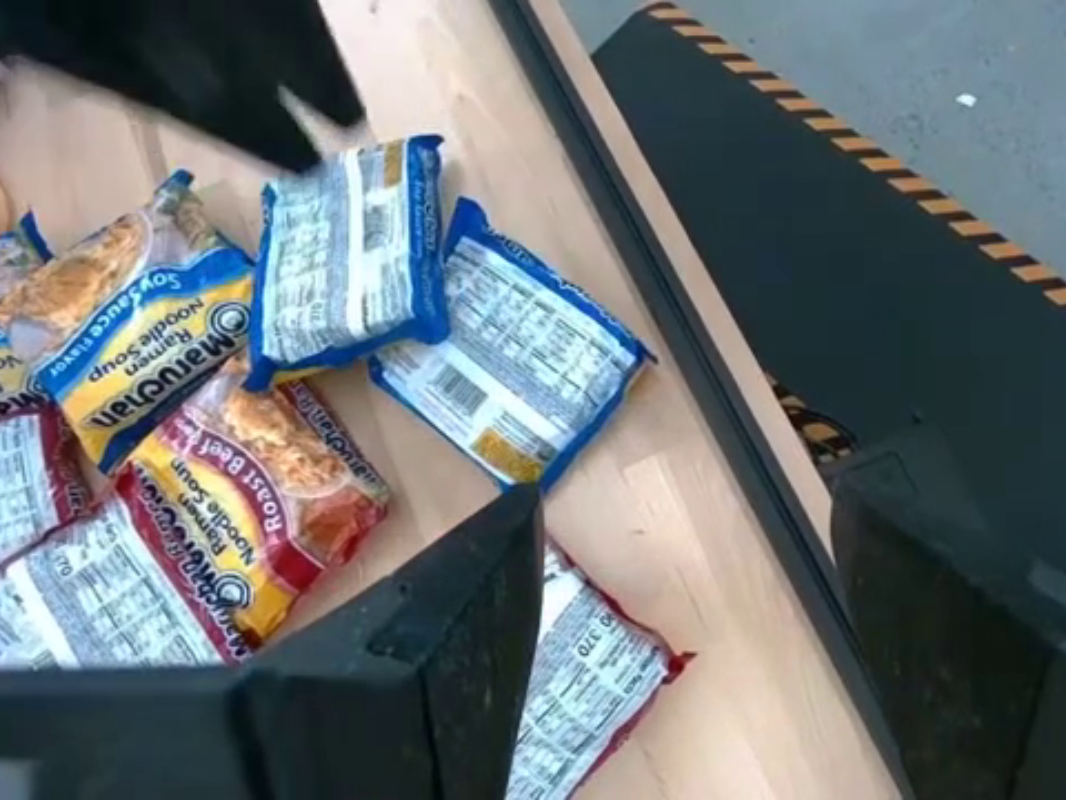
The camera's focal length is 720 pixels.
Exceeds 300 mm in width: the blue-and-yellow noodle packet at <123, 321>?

No.

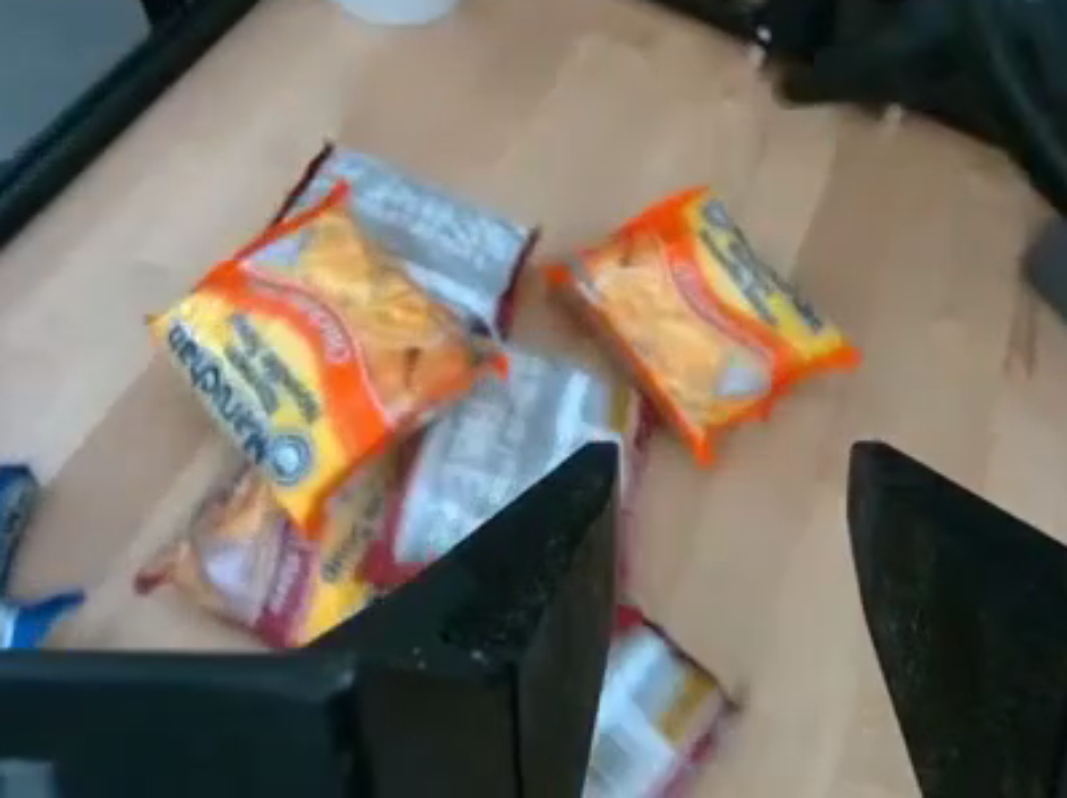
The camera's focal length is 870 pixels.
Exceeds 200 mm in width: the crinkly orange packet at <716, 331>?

No.

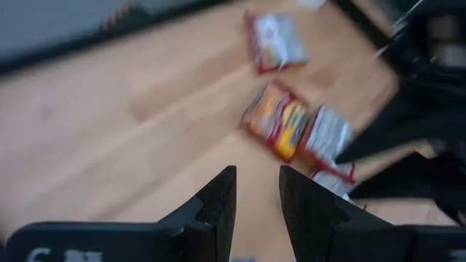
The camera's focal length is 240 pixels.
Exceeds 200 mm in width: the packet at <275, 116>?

No.

